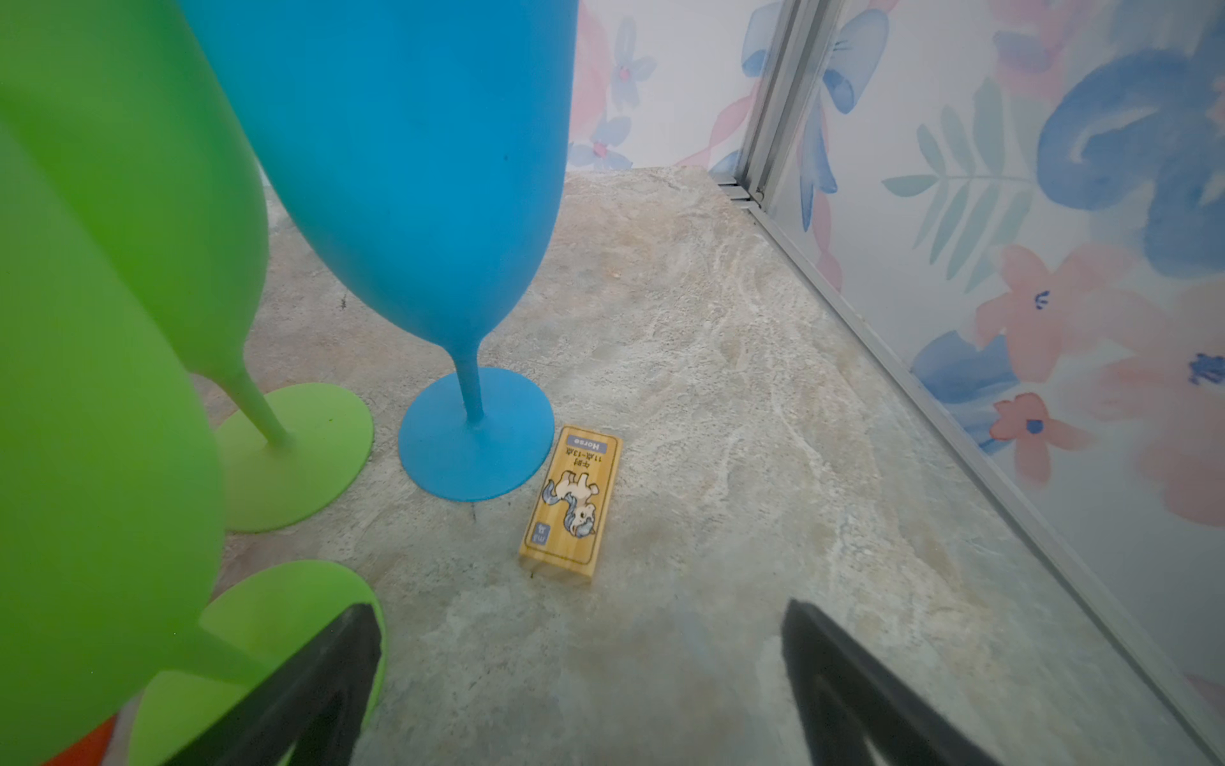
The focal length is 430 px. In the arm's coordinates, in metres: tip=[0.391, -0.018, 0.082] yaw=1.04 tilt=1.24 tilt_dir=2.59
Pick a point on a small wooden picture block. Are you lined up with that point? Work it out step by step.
Small wooden picture block: at (559, 549)
Going straight down, the gripper lands at: (565, 697)
Offset right in the image ~ -0.004 m
Offset up in the image ~ 0.042 m
Image right, in the arm's axes = (cos(yaw), sin(yaw)) = (cos(1.04), sin(1.04)) = (0.506, 0.862)
Image up, in the arm's axes = (-sin(yaw), cos(yaw)) = (-0.862, 0.506)
Move = offset right * image right + offset up * image up = -0.004 * (0.506, 0.862) + 0.042 * (-0.862, 0.506) = (-0.038, 0.018) m
New position = tip + move = (0.391, -0.018) + (-0.038, 0.018) = (0.353, 0.000) m
Distance to move = sqrt((-0.038)**2 + 0.018**2) = 0.042 m
Lined up (within 0.02 m)? 0.042 >= 0.02, so no
